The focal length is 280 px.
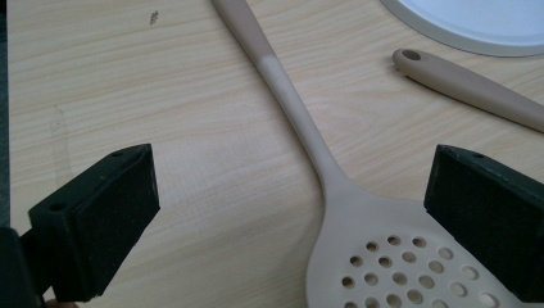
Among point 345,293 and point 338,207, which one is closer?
point 345,293

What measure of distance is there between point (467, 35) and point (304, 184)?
0.603 ft

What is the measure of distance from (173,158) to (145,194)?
100mm

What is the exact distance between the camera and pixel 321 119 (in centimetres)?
19.8

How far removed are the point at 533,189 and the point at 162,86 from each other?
0.676 feet

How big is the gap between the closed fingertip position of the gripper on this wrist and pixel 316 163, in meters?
0.064

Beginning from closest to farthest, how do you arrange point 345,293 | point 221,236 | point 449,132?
1. point 345,293
2. point 221,236
3. point 449,132

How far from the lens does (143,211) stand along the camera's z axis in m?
0.083

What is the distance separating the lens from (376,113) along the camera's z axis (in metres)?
0.202

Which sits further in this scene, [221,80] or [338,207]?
[221,80]

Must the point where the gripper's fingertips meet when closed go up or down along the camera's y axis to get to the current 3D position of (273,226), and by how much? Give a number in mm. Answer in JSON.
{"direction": "down", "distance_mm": 41}

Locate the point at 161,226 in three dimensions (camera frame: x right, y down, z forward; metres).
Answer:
(-0.065, 0.043, 0.164)

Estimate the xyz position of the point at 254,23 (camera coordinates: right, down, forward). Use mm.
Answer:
(-13, -100, 212)

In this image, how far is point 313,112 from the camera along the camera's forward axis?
0.656ft

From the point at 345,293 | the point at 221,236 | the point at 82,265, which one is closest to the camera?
the point at 82,265

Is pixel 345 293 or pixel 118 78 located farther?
pixel 118 78

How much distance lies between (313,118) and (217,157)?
0.072 meters

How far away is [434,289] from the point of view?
0.136 metres

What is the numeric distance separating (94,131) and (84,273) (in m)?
0.154

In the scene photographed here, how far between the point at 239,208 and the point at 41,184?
0.405 ft

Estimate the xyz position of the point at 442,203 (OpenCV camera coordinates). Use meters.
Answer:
(0.054, 0.016, 0.087)

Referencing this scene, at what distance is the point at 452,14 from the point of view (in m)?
0.231

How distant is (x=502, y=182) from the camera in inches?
2.68

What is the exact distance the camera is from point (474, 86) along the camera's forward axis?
19.8cm

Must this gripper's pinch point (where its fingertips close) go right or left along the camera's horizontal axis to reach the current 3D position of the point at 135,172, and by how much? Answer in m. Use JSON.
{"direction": "left", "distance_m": 0.049}

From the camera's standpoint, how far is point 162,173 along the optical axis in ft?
0.580

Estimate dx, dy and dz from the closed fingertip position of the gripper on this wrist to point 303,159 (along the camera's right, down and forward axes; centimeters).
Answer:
(1.1, 0.2, 7.3)
